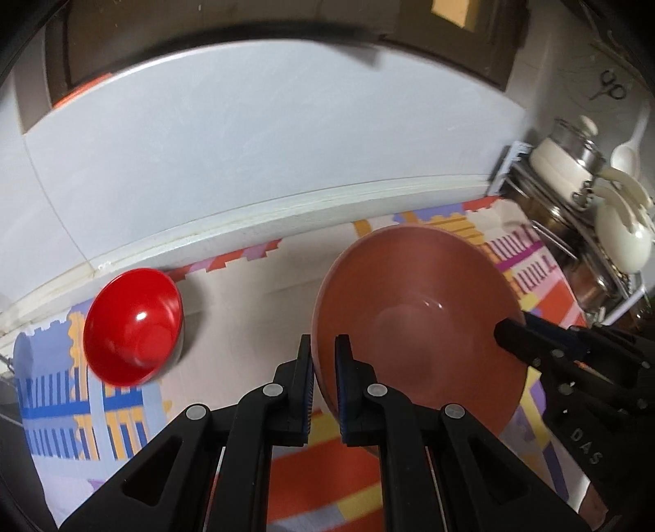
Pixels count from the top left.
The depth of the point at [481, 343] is 13.7 cm.
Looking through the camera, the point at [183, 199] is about 22.8 cm away.
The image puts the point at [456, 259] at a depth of 14.8 cm.
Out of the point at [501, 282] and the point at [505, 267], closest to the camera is the point at [501, 282].
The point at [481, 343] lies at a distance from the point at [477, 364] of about 1.4 cm.
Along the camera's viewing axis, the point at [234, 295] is 26.4 cm out.
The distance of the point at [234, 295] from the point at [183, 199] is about 12.0 cm.
